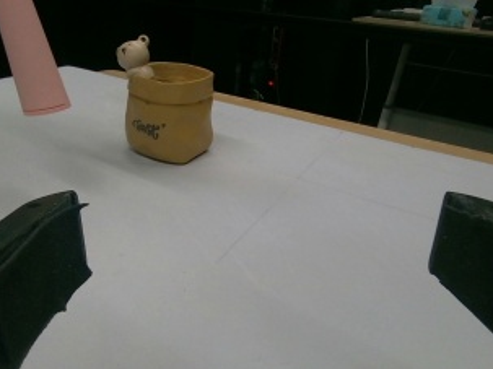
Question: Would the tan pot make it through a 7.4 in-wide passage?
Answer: yep

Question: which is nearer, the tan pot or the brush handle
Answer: brush handle

